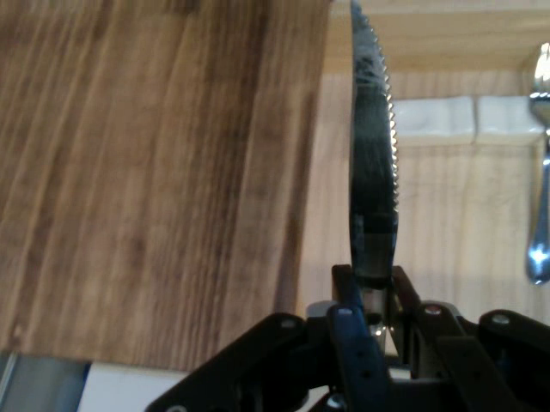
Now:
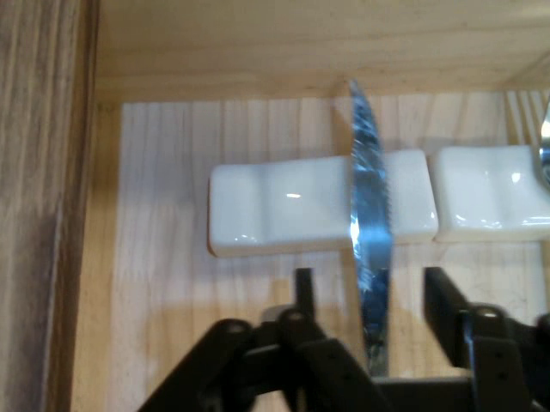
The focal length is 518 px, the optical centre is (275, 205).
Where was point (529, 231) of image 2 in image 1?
[523, 137]
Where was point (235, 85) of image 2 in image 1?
hidden
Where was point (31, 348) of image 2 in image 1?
[305, 134]
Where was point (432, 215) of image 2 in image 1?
[472, 126]
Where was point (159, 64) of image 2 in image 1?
[340, 49]
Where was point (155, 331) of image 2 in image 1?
[324, 180]
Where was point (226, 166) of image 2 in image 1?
hidden
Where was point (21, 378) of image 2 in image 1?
[301, 144]
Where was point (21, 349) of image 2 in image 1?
[302, 135]
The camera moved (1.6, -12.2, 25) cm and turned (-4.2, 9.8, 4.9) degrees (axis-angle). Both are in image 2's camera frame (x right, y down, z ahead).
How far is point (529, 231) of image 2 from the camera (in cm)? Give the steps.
Match in image 1: (523, 137)
Lens distortion: small
Without the rotation = (523, 137) rotated by (4.2, -9.8, -4.9) degrees = (416, 87)
Disparity in y = 87 - 231 = -144 px
Pixels from centre = 87 - 205 = -118 px
Depth = (focal length × move down - pixels from centre × move ahead) / disparity = (518 × (-12.2) - (-118) × 25) / (-144) = (-6319.6 - (-2950)) / (-144) = -3369.6 / (-144) = 23.4 cm
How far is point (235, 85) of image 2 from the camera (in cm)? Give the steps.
Match in image 1: hidden, so can't triangulate
Estimated depth ≈ 25.9 cm
